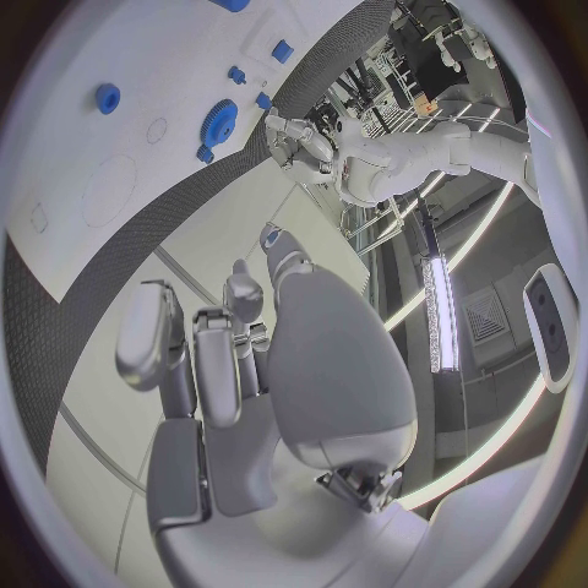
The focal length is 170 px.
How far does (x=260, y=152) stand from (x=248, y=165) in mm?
56

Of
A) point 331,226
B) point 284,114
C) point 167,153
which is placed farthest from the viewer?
point 331,226

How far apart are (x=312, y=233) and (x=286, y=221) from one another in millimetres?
257

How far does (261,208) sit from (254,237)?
194mm

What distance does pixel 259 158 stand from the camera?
525mm

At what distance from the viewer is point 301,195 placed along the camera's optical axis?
1292 mm

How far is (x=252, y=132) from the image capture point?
30.8 cm

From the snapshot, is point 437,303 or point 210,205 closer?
point 437,303

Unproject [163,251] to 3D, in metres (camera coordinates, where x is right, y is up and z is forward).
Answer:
(-0.689, 0.187, 0.744)

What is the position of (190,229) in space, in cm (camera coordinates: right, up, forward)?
(-58.6, 30.7, 85.3)

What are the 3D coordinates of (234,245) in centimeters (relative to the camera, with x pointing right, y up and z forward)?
(-36.2, 25.8, 104.6)

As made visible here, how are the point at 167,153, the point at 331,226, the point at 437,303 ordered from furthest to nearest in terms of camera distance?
1. the point at 331,226
2. the point at 437,303
3. the point at 167,153

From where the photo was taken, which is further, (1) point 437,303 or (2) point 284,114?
(1) point 437,303

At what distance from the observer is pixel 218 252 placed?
973 mm

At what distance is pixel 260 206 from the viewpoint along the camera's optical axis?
3.820ft

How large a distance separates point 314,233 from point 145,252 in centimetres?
130.6

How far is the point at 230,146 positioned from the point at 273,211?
3.278 ft

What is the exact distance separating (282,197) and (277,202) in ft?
0.197

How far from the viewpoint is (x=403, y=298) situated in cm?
232.8

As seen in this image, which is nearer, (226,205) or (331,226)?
(226,205)

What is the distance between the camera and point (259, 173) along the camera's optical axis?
1128 mm

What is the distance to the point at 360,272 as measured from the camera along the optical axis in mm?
1665

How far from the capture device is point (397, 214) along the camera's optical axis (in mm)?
1220
